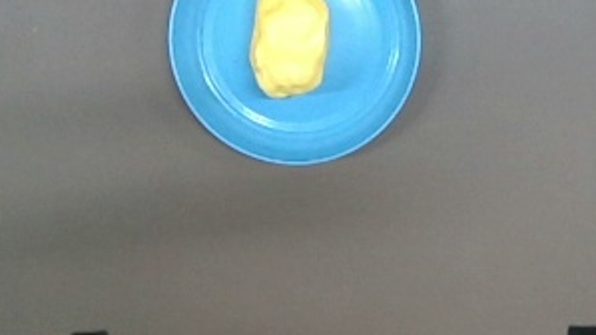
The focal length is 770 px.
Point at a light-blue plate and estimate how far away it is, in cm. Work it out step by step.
Location: (331, 122)
Edge pixels: (170, 38), (419, 38)
Size in the image = 419 - 170 = 249 px
True size ≈ 19.5 cm
Depth = focal length × true size / size in the image = 770 × 19.5 / 249 = 60.3 cm
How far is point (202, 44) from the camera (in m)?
0.611
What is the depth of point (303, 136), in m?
0.620
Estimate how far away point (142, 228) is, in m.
0.641
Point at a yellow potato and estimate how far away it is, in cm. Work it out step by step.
Location: (292, 12)
Edge pixels: (254, 37), (327, 37)
Size in the image = 327 - 254 = 73 px
True size ≈ 5.5 cm
Depth = focal length × true size / size in the image = 770 × 5.5 / 73 = 58.0 cm
